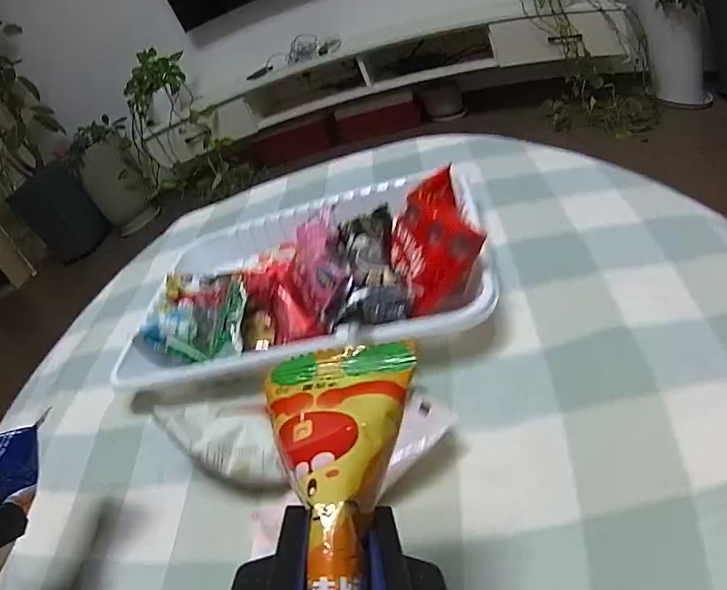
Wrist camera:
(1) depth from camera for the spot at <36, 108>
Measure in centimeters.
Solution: 195.3
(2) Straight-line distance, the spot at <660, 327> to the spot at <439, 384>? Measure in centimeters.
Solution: 13.6
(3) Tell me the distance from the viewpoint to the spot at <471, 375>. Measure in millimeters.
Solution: 263
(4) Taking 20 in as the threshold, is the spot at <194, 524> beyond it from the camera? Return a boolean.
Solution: False
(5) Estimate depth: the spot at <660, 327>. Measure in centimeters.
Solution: 24.5
